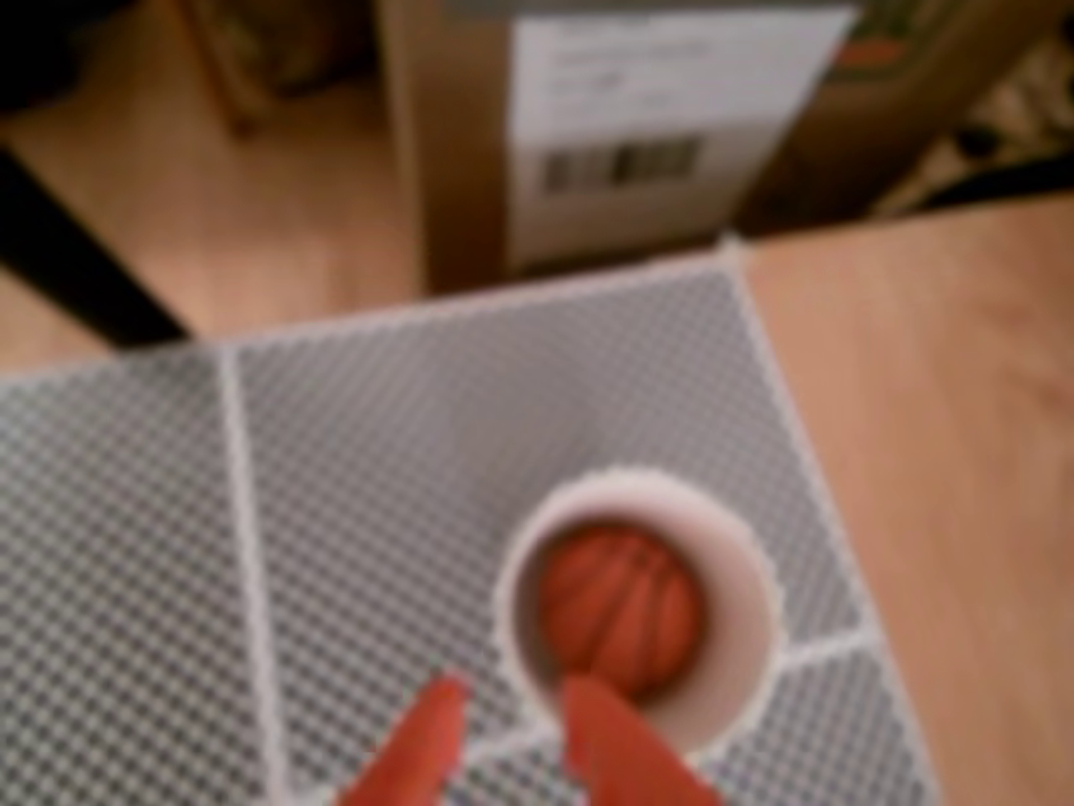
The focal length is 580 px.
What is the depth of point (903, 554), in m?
0.303
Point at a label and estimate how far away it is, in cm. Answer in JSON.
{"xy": [623, 136], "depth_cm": 41.3}
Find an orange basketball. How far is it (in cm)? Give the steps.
Pixel: (620, 608)
Endpoints: (538, 579), (704, 637)
Size in pixels = √((704 − 538)² + (637 − 579)²) = 176 px
Physical size ≈ 6.6 cm
Depth = focal length × physical size / size in pixels = 580 × 6.6 / 176 = 21.8 cm
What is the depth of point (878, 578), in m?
0.298
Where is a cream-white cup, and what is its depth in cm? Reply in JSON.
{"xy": [747, 581], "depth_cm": 19.7}
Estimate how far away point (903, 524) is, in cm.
30.7
